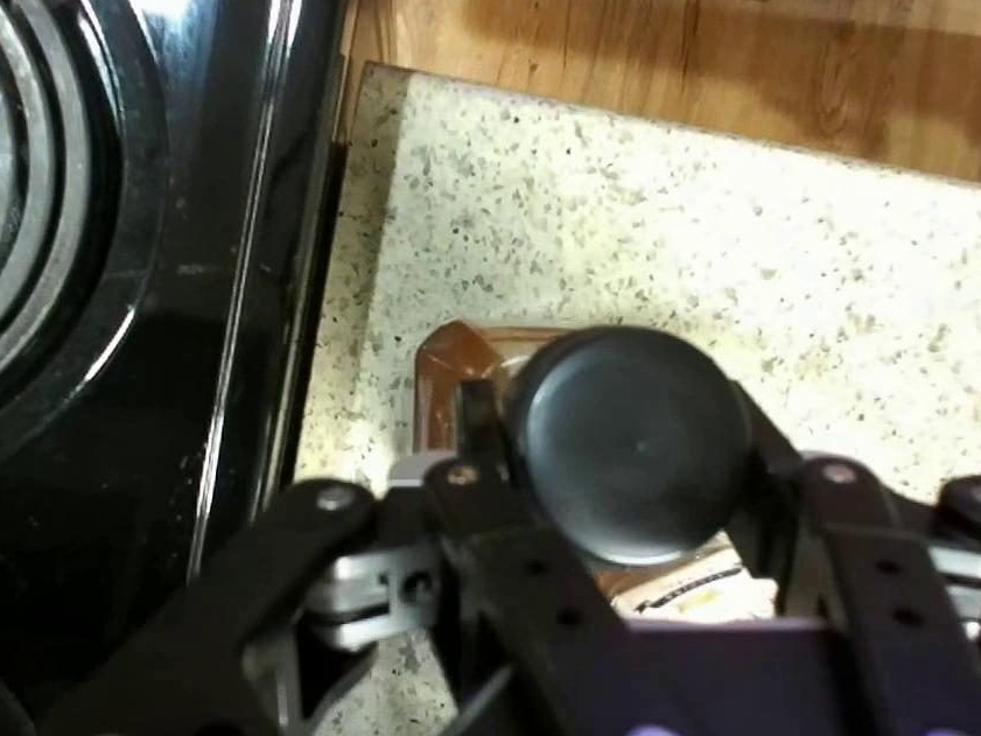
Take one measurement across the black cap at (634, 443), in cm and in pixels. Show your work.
Actual span ≈ 4.3 cm
Edges: (540, 349), (720, 529)
Apparent span = √((720 - 540)² + (529 - 349)²) = 255 px
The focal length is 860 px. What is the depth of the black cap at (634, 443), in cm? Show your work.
Distance = focal length · actual span / apparent span = 860 · 4.3 / 255 = 14.5 cm
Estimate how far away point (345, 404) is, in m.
0.352
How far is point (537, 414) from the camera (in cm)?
14.4
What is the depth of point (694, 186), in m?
0.353
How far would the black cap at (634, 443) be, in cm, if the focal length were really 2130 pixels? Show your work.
Distance = focal length · actual span / apparent span = 2130 · 4.3 / 255 = 35.9 cm
